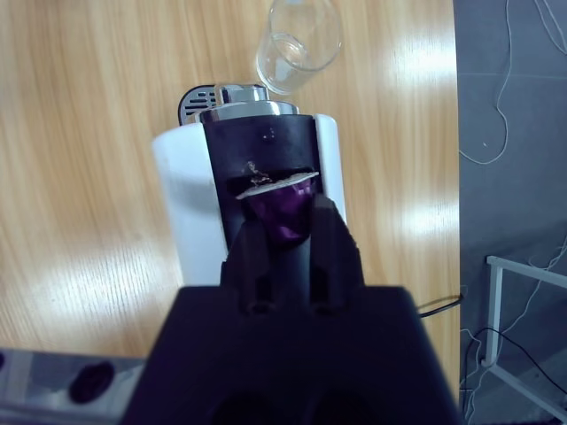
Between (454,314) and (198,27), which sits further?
(454,314)

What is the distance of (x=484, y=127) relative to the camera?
1416 millimetres

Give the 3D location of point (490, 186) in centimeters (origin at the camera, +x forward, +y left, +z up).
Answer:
(149.6, -114.2, 22.2)

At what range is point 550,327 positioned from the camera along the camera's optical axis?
193.4 cm

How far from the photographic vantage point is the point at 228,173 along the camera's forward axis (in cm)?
11.1

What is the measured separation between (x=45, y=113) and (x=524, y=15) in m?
2.244

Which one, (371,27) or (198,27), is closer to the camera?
(198,27)

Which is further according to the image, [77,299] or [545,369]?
[545,369]

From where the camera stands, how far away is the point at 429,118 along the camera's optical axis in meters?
0.402

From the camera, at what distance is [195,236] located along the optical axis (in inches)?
4.74

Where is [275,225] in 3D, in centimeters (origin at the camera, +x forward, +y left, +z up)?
(10.6, 0.6, 0.0)

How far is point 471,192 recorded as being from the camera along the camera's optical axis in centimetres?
145.6

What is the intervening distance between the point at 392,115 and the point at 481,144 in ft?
4.605

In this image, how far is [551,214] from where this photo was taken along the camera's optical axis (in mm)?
1725

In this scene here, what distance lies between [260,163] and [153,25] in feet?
0.912

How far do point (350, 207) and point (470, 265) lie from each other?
1.531 m

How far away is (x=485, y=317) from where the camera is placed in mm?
1649
